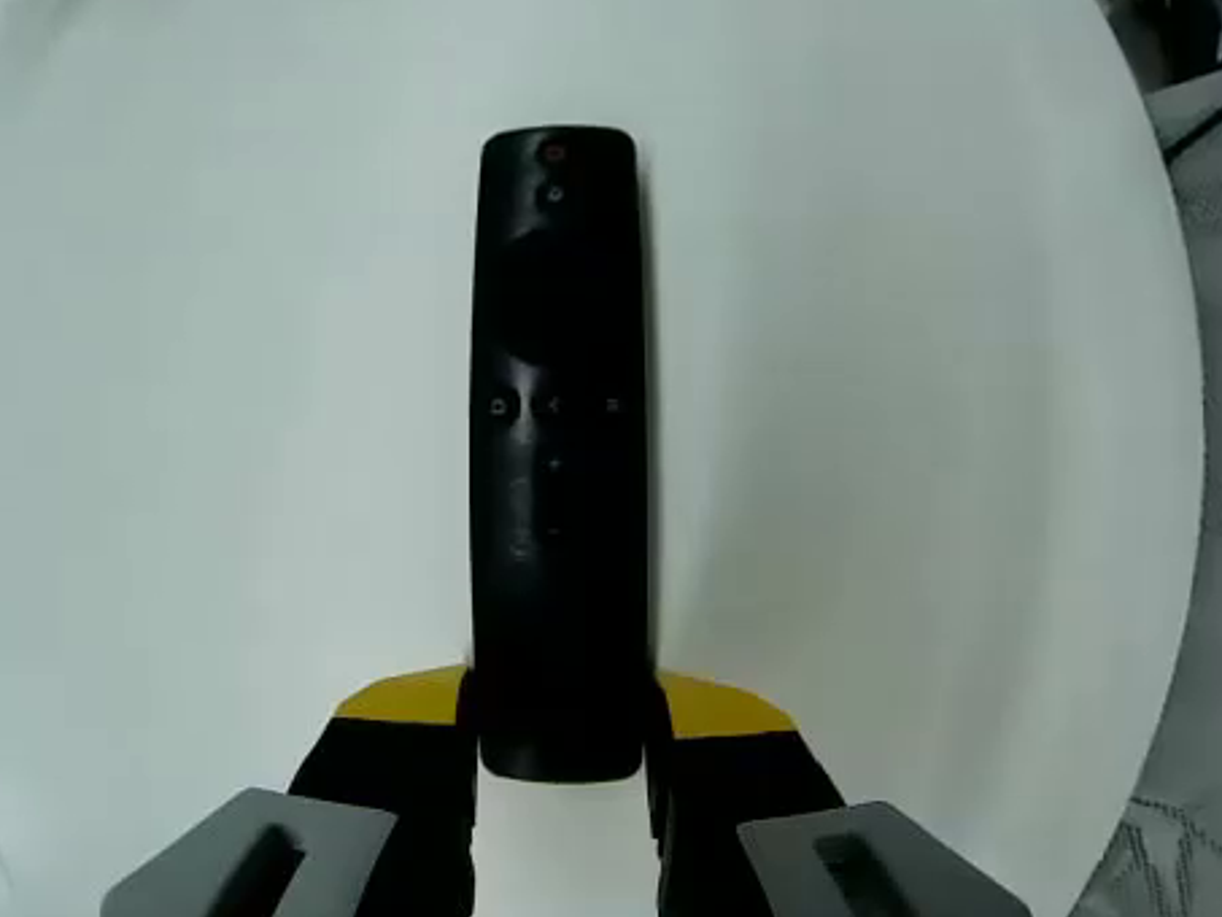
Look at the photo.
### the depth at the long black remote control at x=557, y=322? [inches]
The long black remote control at x=557, y=322 is at a depth of 4.4 in.

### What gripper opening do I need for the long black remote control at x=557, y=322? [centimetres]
To fit around the long black remote control at x=557, y=322, the fingers should spread 3.5 cm.

